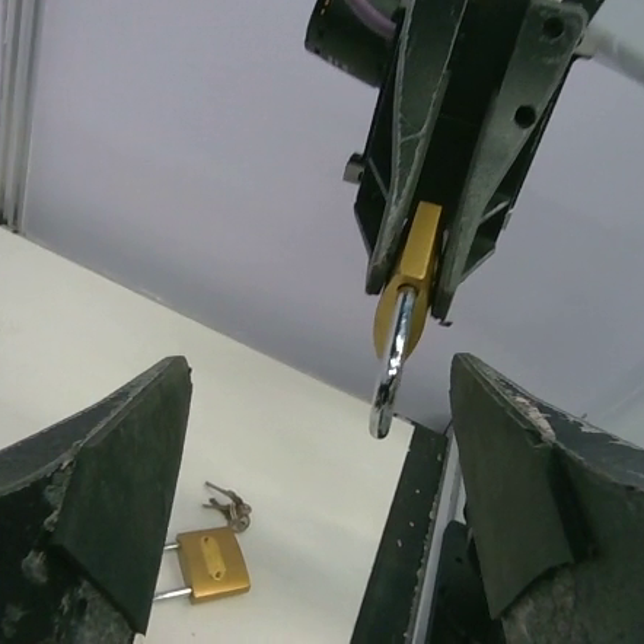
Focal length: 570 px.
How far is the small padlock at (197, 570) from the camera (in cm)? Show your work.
Physical size ≈ 5.4 cm
Endpoints: (188, 532), (204, 600)
Size in the image = √((204 - 188)² + (600 - 532)²) = 70 px
Distance = focal length · physical size / size in the image = 570 · 5.4 / 70 = 44.0 cm
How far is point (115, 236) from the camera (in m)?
0.831
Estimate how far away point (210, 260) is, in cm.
79.5
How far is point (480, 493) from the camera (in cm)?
11.5
